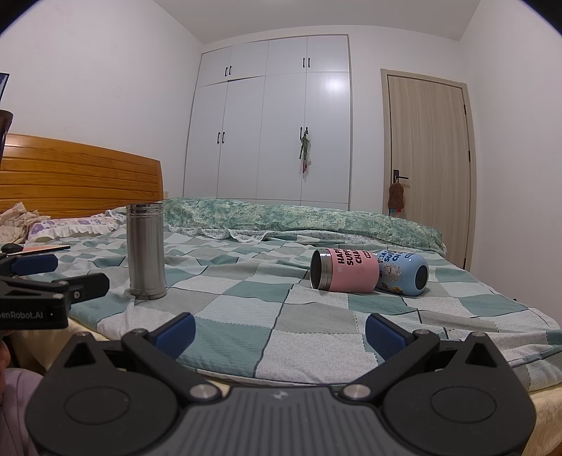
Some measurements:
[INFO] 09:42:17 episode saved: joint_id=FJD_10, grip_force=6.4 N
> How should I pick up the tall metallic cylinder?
Grip it around its sides with steady, even pressure and lift it straight up so it doesn't tip or slip.
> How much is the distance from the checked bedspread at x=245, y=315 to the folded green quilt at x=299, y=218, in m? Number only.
0.91
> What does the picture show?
A black gripper faces a bed with a checked cover holding a tall metallic cylinder and pink and blue cylindrical items, with a white wardrobe and a closed door behind.
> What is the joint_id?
FJD_10
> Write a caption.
A robot gripper reaches over a bed in a white-walled bedroom.
